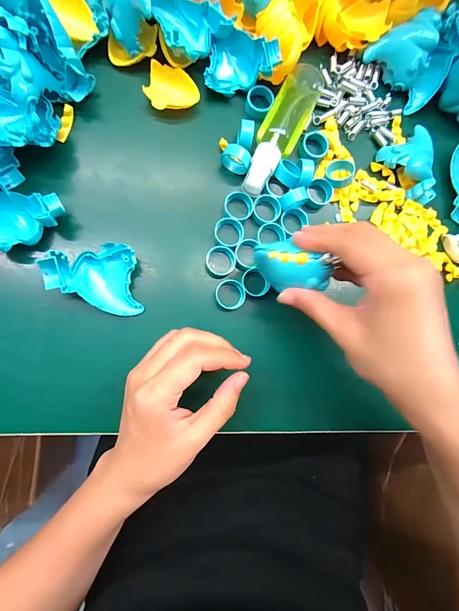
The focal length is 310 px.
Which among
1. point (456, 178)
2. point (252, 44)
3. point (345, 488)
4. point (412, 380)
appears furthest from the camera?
point (345, 488)

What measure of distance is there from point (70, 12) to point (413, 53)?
0.30 m

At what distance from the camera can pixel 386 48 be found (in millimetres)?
289

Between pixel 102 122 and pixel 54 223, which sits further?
pixel 102 122

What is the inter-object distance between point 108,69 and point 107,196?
4.56 inches

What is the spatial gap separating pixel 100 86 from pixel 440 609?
0.72 metres

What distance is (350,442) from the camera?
0.42 meters

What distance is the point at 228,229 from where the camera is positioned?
0.28 meters

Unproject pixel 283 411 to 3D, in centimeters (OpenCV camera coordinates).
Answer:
(4.9, 9.5, 27.7)

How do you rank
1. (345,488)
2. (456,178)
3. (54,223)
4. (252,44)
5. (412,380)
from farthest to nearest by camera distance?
1. (345,488)
2. (456,178)
3. (252,44)
4. (54,223)
5. (412,380)

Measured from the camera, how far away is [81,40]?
0.26m

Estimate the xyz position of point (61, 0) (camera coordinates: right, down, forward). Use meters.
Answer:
(-0.137, -0.249, 0.253)

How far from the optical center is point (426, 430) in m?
0.18

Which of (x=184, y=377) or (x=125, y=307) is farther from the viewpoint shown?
(x=125, y=307)

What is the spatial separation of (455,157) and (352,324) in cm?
24.6

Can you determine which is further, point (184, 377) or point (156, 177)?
point (156, 177)

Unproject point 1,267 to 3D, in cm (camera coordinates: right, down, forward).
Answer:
(-18.3, -3.0, 24.9)

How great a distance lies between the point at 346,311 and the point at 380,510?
472 mm

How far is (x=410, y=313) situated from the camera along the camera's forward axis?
17.0cm

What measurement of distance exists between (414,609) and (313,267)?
21.18 inches

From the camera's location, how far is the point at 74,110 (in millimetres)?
266

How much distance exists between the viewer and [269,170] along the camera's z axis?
0.27 metres

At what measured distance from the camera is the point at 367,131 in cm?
30.5
